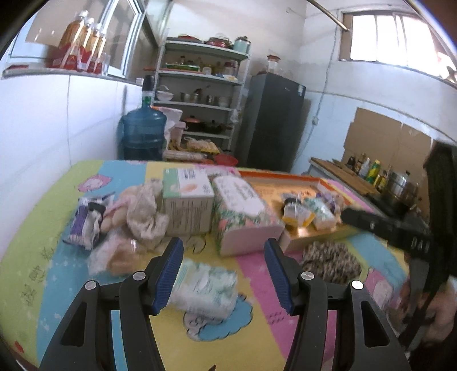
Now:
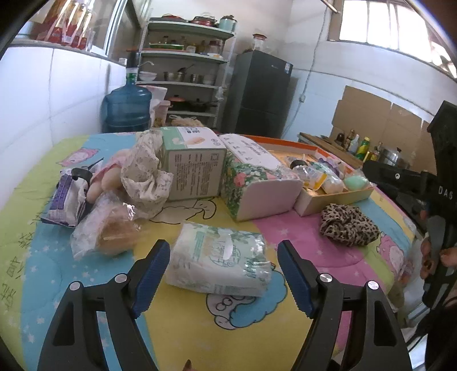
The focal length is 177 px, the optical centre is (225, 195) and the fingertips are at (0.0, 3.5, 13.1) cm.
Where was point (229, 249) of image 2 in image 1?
[204, 282]
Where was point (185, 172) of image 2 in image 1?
[180, 214]
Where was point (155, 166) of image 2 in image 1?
[153, 211]
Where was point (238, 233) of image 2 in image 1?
[214, 269]
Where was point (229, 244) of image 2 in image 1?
[205, 278]
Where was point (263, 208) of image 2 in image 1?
[244, 247]
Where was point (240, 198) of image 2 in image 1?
[222, 240]
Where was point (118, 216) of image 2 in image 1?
[124, 249]
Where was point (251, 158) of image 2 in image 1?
[236, 204]
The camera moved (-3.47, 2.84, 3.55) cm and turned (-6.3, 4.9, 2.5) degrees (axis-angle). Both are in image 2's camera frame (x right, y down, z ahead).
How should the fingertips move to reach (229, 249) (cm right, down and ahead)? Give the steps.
Same point in image 1: (204, 282)
Lens distortion: small
Corrected for the turn = (204, 282) rotated by (6.3, -4.9, -2.5) degrees = (193, 261)
Shift in x = 193 - 229 = -36 px
Pixels from centre = 193 - 225 = -32 px
Depth = (focal length * move right - pixels from centre * move ahead) / shift = (177 * (-3.47) - (-32) * 3.55) / (-36) = (-614.19 - (-113.6)) / (-36) = -500.59 / (-36) = 13.9 cm
Right of the camera ~ 0.4 cm
Down from the camera ~ 4.5 cm
Offset = (right, down, depth) - fingertips = (0.4, 4.5, 13.9) - (0.0, 3.5, 13.1) = (0.4, 1.0, 0.8) cm
Would the fingertips close on that exact spot? maybe
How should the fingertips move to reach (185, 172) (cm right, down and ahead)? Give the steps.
Same point in image 1: (180, 214)
Lens distortion: too large to triangulate
Depth by eye ~ 18.3 cm
Right of the camera = (x - centre x) * depth / focal length = (185 - 225) * 18.3 / 177 = -4.1 cm
Down from the camera = (y - centre y) * depth / focal length = (172 - 195) * 18.3 / 177 = -2.4 cm
Offset = (right, down, depth) - fingertips = (-4.1, -2.4, 18.3) - (0.0, 3.5, 13.1) = (-4.1, -5.9, 5.2) cm
Would the fingertips close on that exact spot? no
